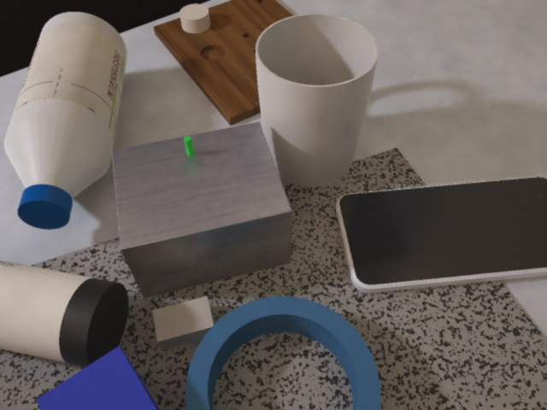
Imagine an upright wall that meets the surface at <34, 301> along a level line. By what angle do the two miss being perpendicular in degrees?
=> 10°.
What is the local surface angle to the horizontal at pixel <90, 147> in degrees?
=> 69°.
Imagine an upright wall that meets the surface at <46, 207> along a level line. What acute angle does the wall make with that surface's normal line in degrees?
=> 90°.
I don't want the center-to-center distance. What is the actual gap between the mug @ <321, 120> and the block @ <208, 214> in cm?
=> 0.6 centimeters.
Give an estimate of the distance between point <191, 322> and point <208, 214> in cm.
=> 6.3 centimeters.
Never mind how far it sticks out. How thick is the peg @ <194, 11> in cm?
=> 2.7 centimeters.
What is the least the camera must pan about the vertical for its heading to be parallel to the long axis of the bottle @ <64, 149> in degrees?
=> 4°.
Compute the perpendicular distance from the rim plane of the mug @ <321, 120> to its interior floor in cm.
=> 8.8 centimeters.
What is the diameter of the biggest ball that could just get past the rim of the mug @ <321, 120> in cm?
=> 7.3 centimeters.
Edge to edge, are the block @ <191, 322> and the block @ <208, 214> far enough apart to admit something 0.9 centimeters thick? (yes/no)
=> Yes.
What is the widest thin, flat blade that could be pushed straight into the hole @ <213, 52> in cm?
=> 2.3 centimeters.
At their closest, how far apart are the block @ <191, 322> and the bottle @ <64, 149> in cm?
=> 8.2 centimeters.
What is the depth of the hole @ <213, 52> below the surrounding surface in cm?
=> 0.5 centimeters.
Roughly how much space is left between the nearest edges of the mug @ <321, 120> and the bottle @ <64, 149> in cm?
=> 10.7 centimeters.
